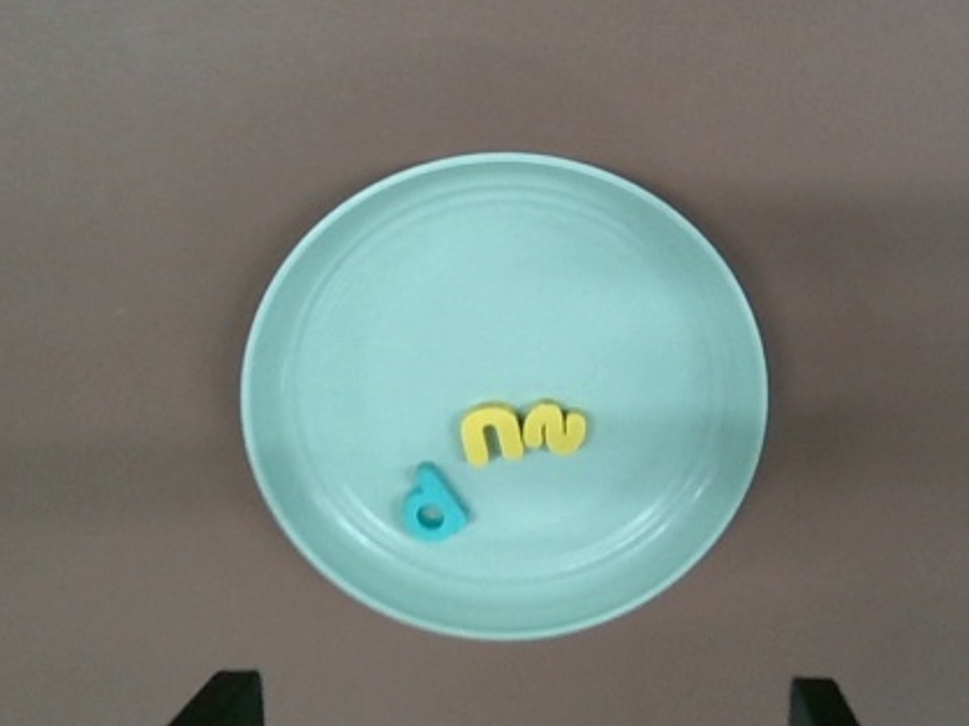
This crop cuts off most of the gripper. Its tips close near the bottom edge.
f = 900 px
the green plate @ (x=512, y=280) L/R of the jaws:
left
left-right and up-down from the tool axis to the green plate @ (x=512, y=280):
left 1.8 cm, then up 7.3 cm
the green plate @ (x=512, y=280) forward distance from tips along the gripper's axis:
19.1 cm
